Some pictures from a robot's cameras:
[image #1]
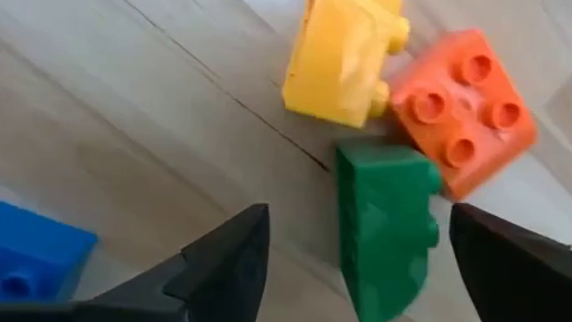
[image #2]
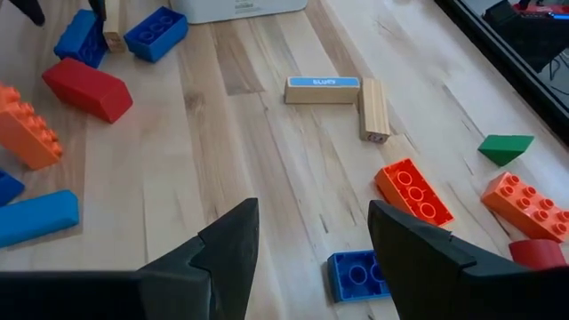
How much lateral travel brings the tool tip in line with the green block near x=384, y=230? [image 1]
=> 0.4 cm to the right.
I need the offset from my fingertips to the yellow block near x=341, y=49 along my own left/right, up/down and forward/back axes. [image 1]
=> 0.8 cm to the left, 4.8 cm up and 0.6 cm back.
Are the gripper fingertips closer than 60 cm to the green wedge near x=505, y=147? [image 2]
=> Yes.
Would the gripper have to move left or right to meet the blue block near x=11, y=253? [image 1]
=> Left.
